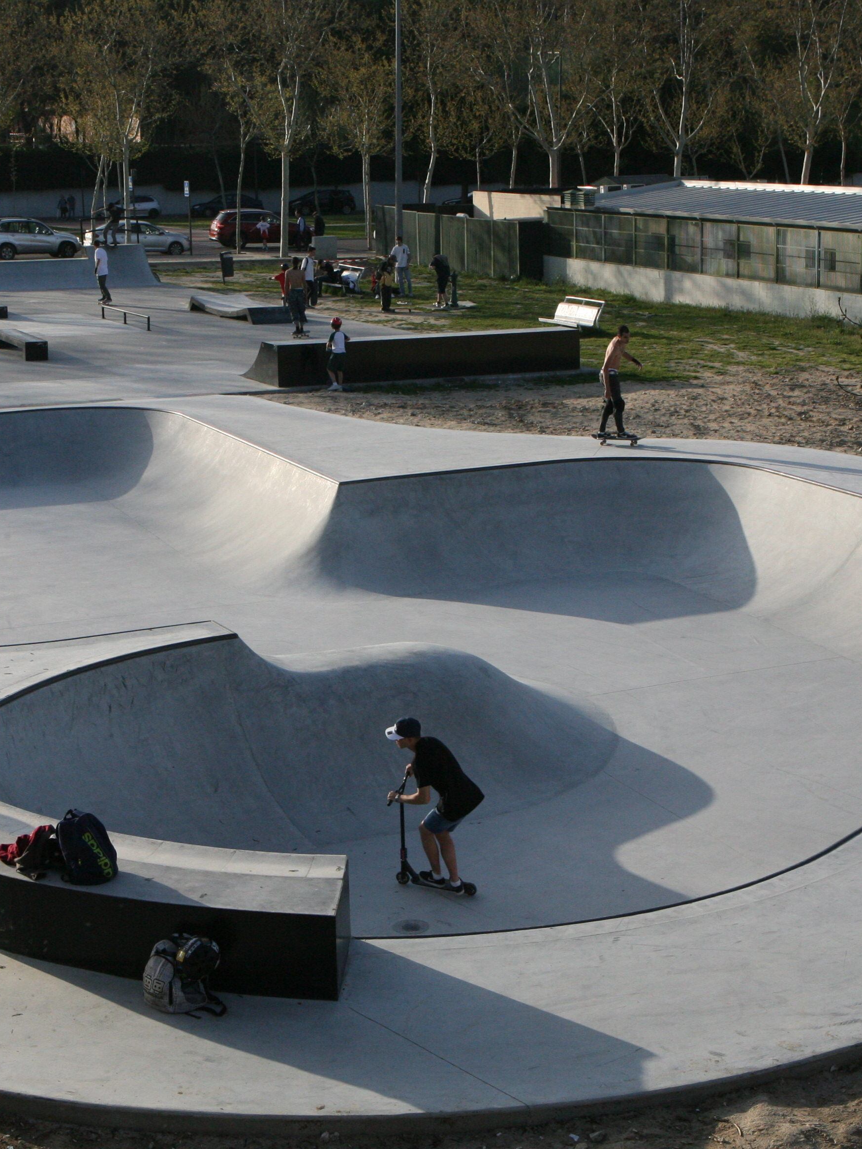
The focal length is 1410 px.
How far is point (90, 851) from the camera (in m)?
6.617
